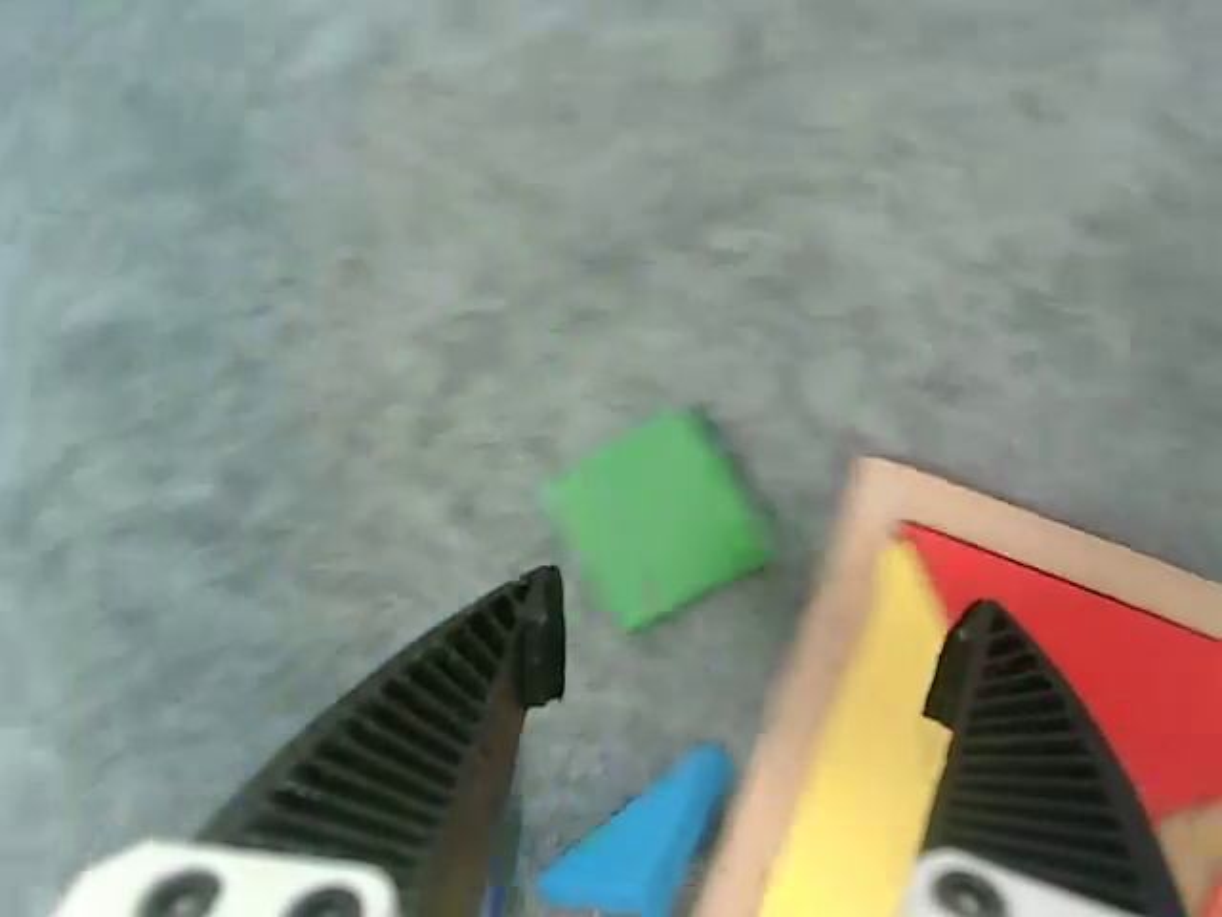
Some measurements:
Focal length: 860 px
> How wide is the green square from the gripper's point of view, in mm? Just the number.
39
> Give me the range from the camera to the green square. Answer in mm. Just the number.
191
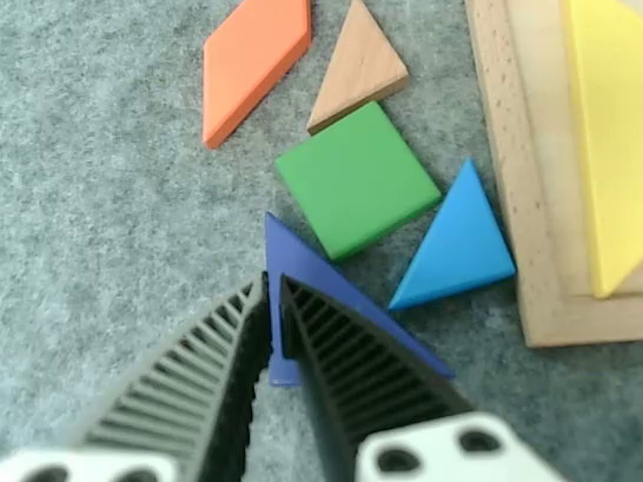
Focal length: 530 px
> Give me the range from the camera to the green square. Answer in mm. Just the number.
149
